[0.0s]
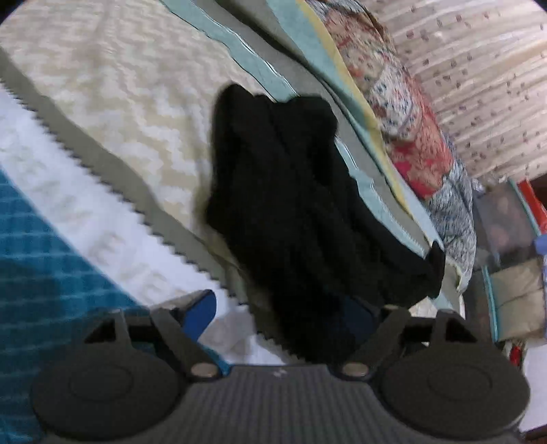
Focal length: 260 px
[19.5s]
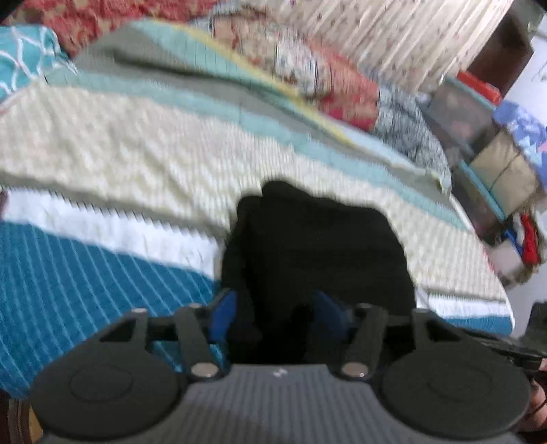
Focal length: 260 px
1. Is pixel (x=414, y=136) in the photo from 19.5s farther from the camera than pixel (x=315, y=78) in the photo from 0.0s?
Yes
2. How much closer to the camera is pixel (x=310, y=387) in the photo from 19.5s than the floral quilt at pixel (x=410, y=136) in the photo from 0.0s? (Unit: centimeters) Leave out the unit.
52.6
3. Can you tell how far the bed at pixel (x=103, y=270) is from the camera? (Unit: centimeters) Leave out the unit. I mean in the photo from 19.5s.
17.7
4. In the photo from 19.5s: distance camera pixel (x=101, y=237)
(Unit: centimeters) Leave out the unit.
19.2
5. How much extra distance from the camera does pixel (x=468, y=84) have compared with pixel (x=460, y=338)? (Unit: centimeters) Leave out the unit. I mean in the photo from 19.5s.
87.5
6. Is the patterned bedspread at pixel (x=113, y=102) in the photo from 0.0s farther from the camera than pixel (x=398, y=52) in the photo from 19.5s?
No
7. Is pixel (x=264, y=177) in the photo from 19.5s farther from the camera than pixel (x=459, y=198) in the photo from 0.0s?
No
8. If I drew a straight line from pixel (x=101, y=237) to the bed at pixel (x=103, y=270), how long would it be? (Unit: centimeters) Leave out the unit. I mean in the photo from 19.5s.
3.4
